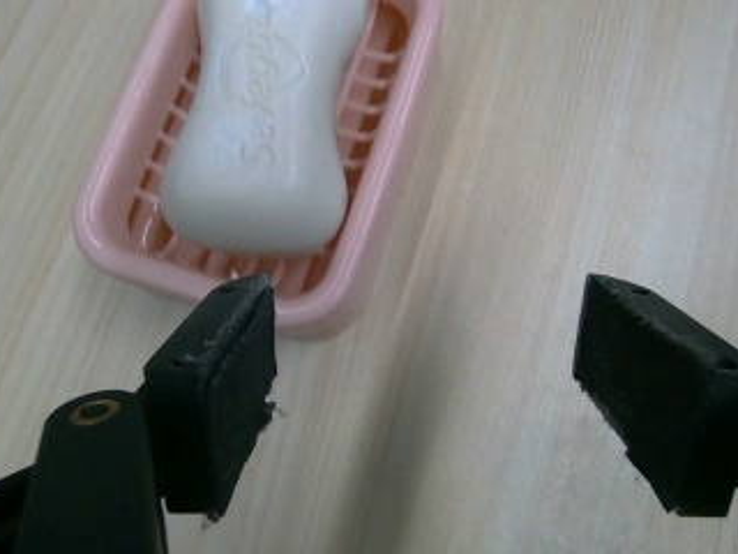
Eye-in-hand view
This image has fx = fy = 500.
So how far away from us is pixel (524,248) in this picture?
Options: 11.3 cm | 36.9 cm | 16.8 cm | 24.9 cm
16.8 cm
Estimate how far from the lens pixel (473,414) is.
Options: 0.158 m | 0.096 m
0.158 m
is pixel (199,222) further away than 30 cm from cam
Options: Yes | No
No
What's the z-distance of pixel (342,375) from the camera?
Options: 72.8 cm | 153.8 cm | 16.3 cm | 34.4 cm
16.3 cm
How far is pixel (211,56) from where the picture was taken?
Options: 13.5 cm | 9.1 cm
13.5 cm
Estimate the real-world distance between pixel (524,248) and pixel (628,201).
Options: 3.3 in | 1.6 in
1.6 in
